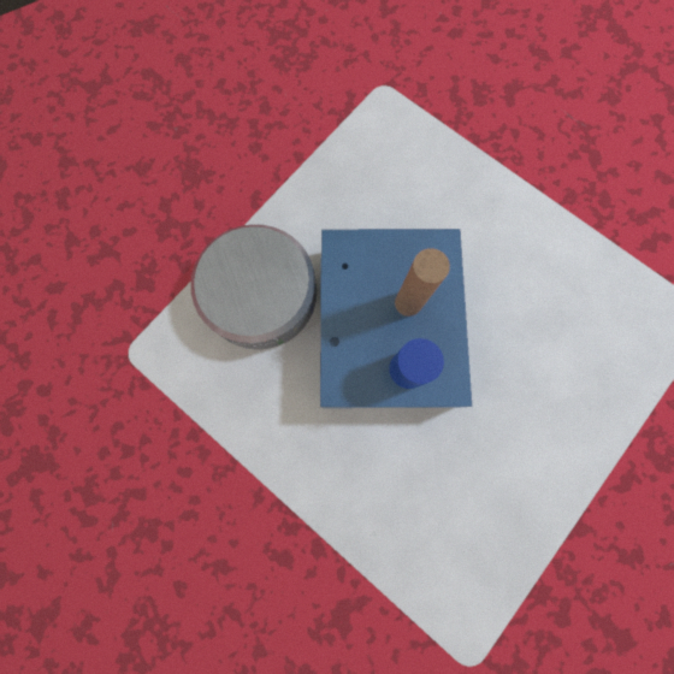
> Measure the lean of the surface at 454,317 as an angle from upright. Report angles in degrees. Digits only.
90
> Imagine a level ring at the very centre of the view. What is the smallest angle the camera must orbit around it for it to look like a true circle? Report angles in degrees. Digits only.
11
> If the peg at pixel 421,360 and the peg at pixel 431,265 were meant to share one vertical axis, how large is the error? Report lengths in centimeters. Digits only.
4.4
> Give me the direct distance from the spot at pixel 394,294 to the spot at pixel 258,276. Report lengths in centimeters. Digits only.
9.2
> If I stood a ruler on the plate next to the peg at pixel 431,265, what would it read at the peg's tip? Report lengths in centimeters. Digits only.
6.6
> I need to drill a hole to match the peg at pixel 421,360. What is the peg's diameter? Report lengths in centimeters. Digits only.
2.5
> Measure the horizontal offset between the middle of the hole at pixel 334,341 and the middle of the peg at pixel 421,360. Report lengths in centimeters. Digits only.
5.0
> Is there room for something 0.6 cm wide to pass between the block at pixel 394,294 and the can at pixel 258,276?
no
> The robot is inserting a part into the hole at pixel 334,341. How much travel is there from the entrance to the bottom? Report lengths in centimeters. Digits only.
0.4
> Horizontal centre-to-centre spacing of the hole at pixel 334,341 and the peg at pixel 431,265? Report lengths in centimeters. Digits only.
5.5
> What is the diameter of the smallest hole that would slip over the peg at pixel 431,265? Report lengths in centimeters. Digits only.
1.8
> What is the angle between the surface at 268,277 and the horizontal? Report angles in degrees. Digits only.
0
